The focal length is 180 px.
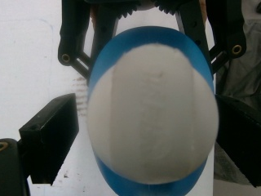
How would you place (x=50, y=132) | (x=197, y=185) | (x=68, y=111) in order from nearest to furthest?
(x=50, y=132) < (x=68, y=111) < (x=197, y=185)

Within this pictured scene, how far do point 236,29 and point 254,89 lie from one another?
41.3cm

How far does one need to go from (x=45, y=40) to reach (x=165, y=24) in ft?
0.753

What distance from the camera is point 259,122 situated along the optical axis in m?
0.075

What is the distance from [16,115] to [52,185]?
0.150 meters

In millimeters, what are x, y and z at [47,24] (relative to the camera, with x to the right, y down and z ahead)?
(-164, -144, 340)

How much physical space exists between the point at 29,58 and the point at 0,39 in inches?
3.07

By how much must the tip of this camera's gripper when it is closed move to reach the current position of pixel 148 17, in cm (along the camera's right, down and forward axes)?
(2.7, -15.4, 20.9)

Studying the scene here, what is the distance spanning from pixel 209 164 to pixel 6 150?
0.307 m

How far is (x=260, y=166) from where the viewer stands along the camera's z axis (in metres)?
0.075

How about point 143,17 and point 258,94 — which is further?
point 258,94

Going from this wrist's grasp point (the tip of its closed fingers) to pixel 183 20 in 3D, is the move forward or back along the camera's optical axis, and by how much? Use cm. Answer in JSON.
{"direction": "back", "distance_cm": 3.4}

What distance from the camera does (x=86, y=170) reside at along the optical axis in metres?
0.316

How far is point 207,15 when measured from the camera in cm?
9.2

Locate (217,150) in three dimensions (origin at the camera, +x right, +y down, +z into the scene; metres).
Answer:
(0.183, 0.111, 0.377)

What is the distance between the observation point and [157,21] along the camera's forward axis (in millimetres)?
320

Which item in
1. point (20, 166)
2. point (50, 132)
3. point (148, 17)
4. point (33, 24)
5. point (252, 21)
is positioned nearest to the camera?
point (20, 166)

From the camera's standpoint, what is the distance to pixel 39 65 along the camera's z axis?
337 mm

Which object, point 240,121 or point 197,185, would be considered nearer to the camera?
point 240,121

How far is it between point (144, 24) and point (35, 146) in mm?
298

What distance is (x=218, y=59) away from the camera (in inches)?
3.66

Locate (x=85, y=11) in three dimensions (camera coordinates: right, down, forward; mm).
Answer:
(-23, -44, 89)

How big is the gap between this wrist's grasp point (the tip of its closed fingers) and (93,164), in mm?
242

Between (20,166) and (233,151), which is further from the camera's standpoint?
(233,151)

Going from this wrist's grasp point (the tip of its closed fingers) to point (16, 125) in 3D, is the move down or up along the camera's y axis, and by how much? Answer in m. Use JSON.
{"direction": "down", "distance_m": 0.045}

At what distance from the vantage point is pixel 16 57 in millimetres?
343

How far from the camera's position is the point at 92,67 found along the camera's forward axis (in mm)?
95
